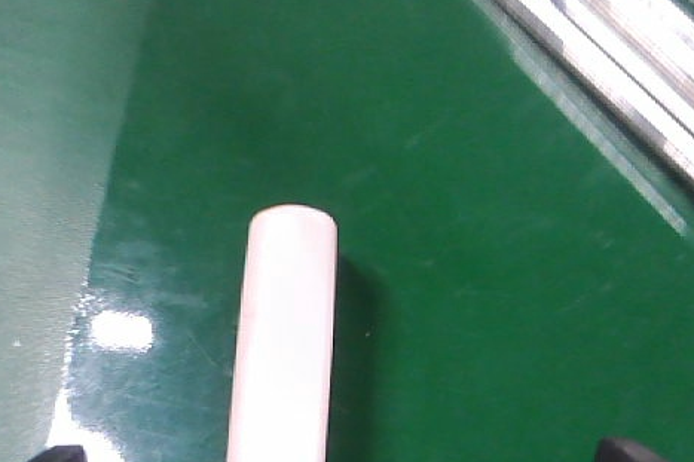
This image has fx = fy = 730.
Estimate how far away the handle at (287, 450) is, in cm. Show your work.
True size ≈ 3.7 cm
Edges: (227, 446), (324, 453)
Size in the image = √((324 − 227)² + (453 − 446)²) = 97 px
Distance = focal length × true size ÷ size in the image = 730 × 3.7 ÷ 97 = 27.8 cm
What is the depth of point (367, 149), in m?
0.386
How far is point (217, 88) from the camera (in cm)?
39.9
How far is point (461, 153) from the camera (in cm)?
38.3
